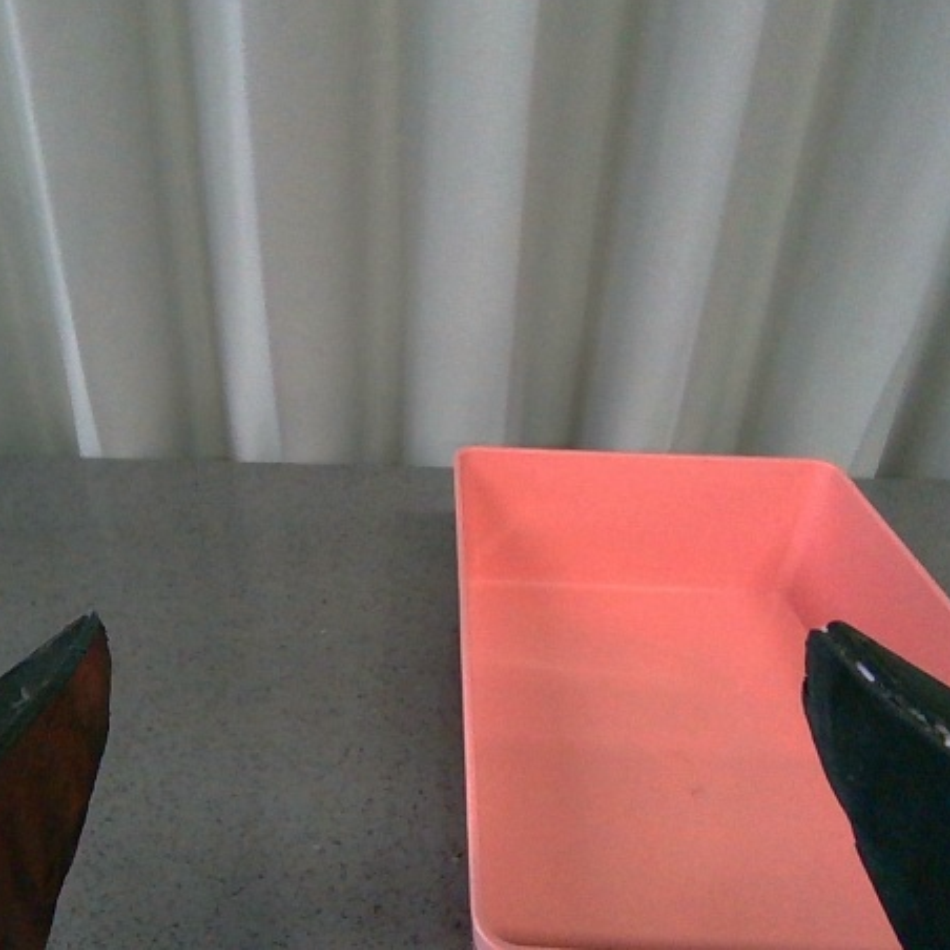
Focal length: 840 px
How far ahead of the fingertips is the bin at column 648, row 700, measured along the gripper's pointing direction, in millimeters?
278 mm from the fingertips.

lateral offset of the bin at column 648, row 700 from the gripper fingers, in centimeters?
Maybe 15.2 cm right.

